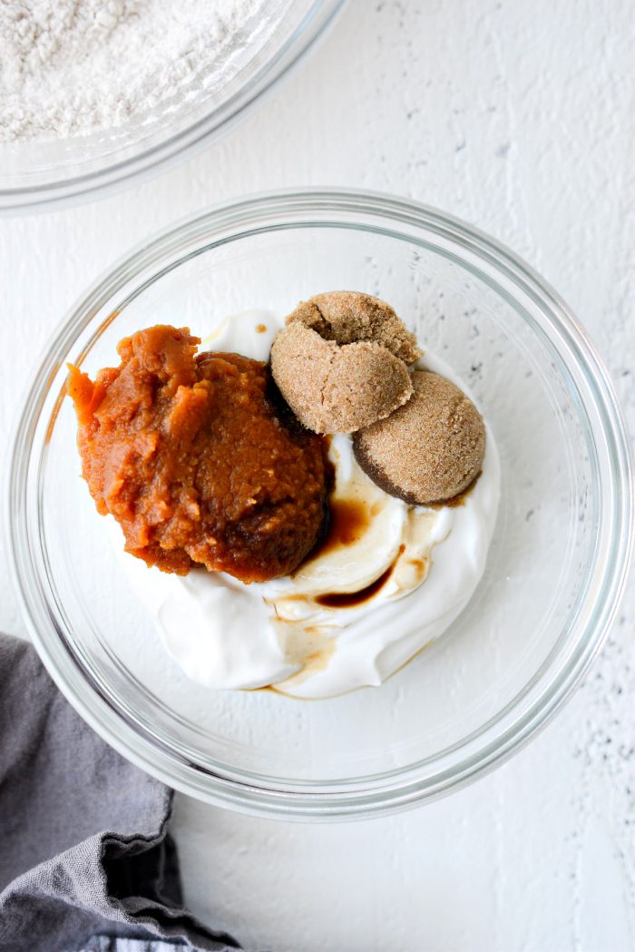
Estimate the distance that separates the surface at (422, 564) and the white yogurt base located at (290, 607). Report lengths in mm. approx 45 mm
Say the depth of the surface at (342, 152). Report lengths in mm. Estimated at 483 mm.
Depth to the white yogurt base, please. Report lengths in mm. Depth: 433 mm.
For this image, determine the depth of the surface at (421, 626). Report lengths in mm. 443 mm from the camera.
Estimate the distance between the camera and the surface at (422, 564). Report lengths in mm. It's about 435 mm away.
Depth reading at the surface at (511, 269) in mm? Maybe 459 mm.
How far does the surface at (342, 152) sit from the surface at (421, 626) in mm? Close to 173 mm.
